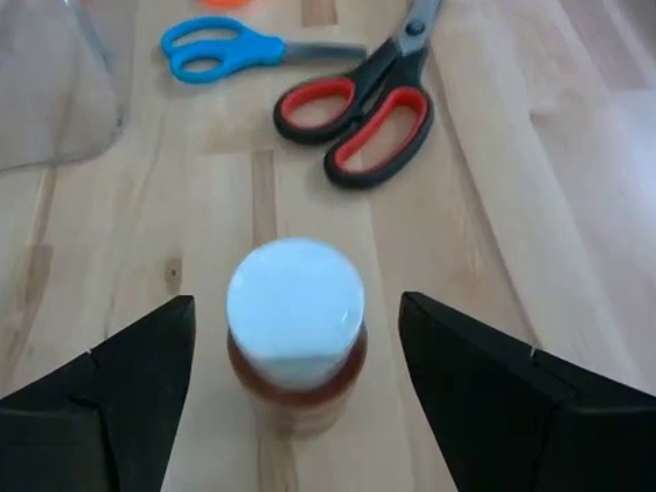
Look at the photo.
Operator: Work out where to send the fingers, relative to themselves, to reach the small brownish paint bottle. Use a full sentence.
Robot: Seen from the gripper's frame, the fingertips reach the small brownish paint bottle by moving 0.4cm left, 1.7cm up and 1.8cm back.
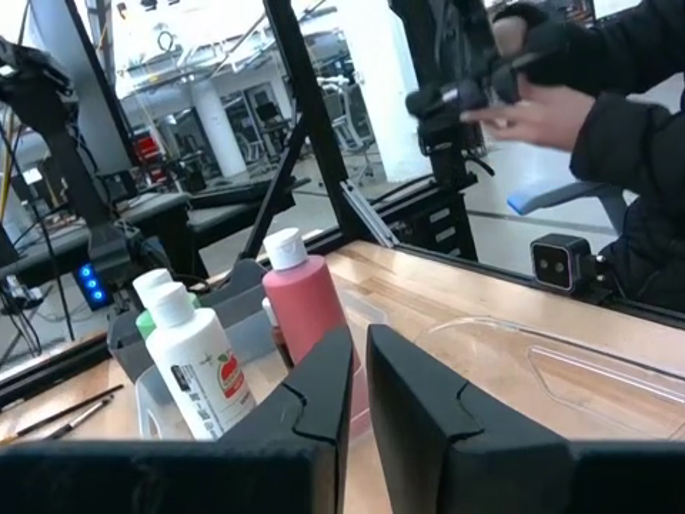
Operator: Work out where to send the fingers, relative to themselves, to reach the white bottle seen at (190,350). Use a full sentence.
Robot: Seen from the gripper's frame, the fingertips reach the white bottle seen at (190,350) by moving 9.8cm left, 11.2cm down and 18.3cm forward.
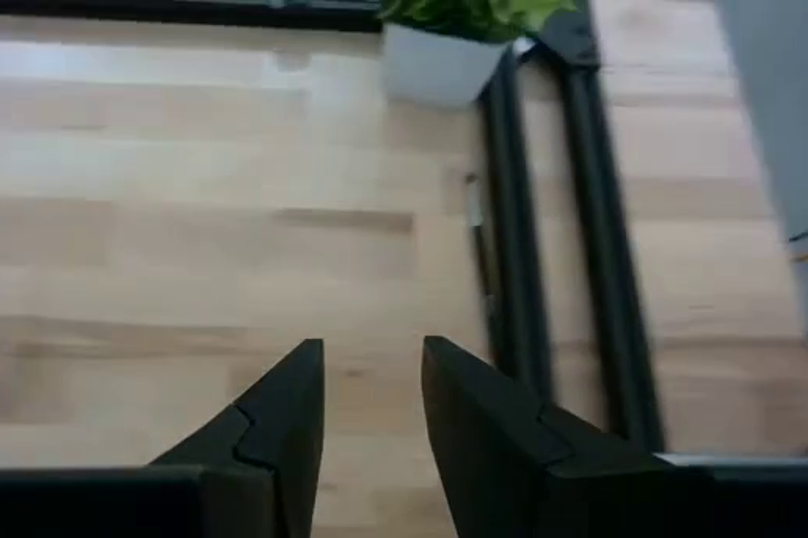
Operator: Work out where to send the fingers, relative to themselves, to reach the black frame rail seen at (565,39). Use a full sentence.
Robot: Seen from the gripper's frame, the fingertips reach the black frame rail seen at (565,39) by moving 14.0cm right, 8.7cm up and 27.1cm forward.
